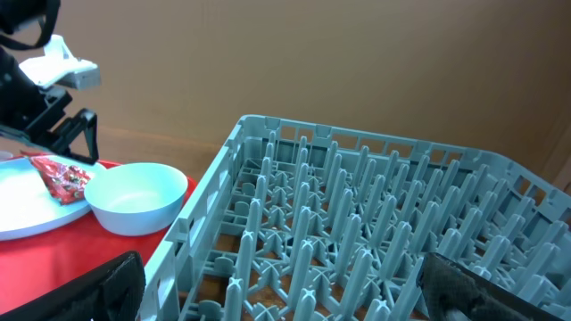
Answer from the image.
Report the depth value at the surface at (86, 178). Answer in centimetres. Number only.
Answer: 41.8
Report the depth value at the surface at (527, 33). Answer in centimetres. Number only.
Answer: 52.1
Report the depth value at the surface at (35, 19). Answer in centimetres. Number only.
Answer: 28.8
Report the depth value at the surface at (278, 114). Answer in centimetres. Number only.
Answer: 61.0
